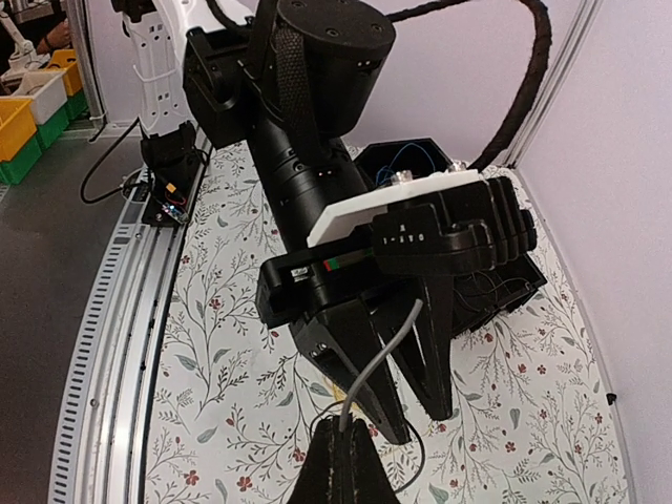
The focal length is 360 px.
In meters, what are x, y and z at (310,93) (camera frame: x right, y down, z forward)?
(-0.012, -0.069, 0.149)

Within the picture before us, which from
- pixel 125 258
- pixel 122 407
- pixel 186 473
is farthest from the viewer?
pixel 125 258

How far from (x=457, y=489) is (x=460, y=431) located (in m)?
0.08

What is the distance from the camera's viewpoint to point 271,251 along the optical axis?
21.62 inches

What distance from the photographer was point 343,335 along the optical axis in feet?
0.49

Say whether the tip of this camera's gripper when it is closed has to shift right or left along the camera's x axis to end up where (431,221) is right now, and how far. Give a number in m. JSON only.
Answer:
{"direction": "right", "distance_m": 0.024}

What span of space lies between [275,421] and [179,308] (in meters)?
0.21

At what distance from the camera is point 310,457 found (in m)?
0.07

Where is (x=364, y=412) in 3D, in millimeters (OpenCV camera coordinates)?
(14, 84, 171)

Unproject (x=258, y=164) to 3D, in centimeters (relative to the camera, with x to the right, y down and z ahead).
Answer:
(-4.7, -5.1, 20.6)

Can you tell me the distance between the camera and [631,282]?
47.7 centimetres

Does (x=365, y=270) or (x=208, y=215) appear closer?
(x=365, y=270)

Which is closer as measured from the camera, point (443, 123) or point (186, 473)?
point (186, 473)

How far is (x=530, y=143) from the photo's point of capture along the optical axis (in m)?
0.78

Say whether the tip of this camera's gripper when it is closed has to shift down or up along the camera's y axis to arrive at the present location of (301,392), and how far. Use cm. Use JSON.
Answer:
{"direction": "down", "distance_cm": 12.6}

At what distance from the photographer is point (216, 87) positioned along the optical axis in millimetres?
194

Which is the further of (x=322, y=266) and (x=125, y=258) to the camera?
(x=125, y=258)

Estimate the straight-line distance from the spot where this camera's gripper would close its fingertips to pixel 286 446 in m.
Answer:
0.34

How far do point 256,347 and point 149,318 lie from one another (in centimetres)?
16.0

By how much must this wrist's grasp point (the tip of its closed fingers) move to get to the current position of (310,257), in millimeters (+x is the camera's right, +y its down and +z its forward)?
(-13, -49, 62)

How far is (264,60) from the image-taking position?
16.7cm

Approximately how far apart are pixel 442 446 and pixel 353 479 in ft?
1.36

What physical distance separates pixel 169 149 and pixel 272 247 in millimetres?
225

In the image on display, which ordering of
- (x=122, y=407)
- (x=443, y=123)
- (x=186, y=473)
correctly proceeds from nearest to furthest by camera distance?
1. (x=186, y=473)
2. (x=122, y=407)
3. (x=443, y=123)

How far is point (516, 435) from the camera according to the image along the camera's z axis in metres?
0.41

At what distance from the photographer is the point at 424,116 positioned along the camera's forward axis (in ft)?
2.50

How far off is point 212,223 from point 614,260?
719 millimetres
